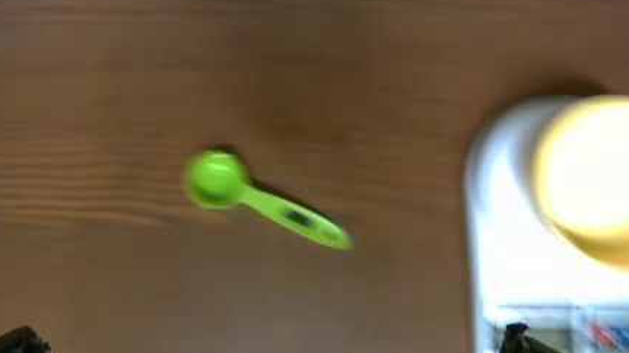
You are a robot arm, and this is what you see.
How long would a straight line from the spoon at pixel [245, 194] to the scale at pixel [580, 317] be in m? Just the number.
0.278
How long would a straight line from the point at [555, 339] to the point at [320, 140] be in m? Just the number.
0.242
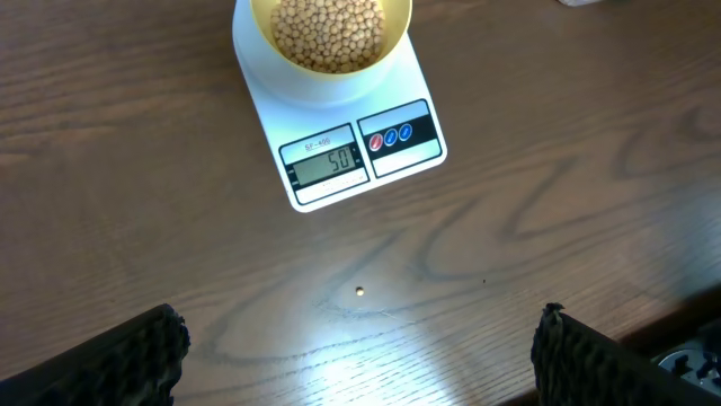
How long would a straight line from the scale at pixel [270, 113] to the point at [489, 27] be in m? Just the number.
0.238
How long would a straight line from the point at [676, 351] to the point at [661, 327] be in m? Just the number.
0.025
